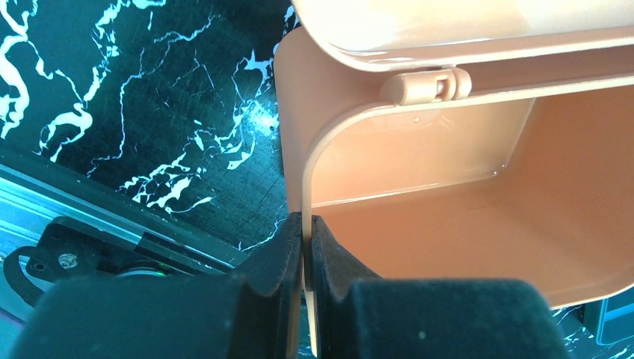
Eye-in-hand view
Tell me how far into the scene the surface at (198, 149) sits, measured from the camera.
0.262 meters
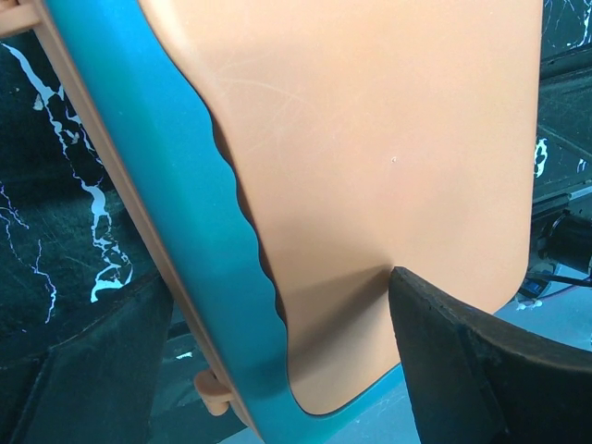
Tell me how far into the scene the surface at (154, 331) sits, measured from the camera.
0.122 meters
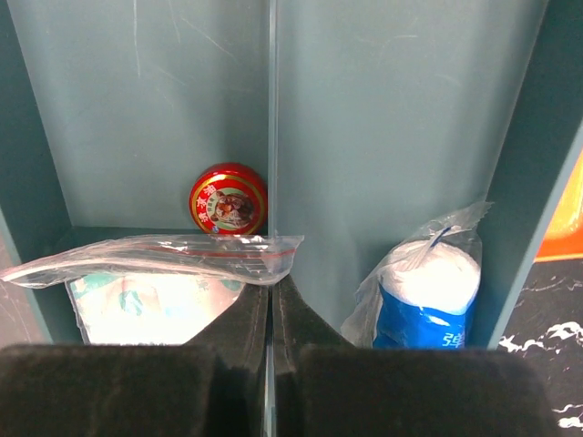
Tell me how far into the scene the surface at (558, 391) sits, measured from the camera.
0.388 meters
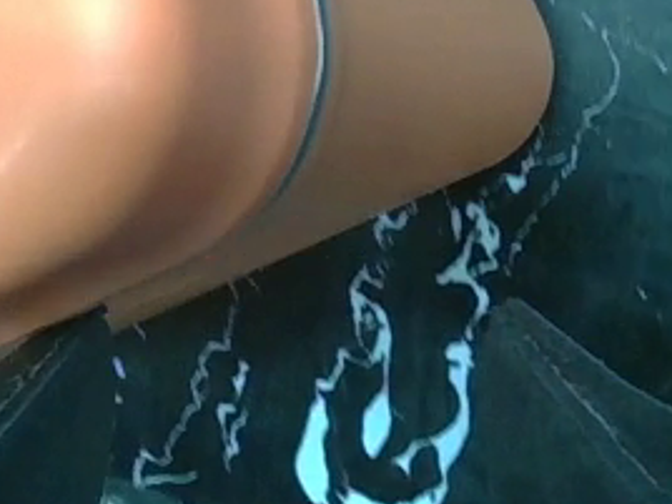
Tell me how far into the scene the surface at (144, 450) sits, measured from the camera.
0.287 meters
